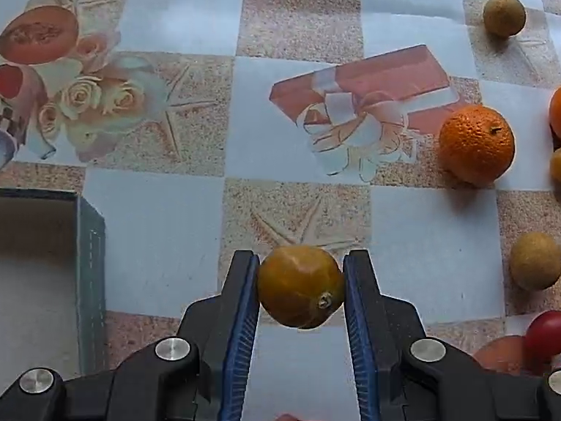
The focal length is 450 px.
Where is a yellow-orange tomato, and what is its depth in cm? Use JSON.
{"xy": [299, 286], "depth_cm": 10.7}
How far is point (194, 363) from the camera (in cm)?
7.2
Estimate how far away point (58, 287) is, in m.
0.168
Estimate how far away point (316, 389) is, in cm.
16.9
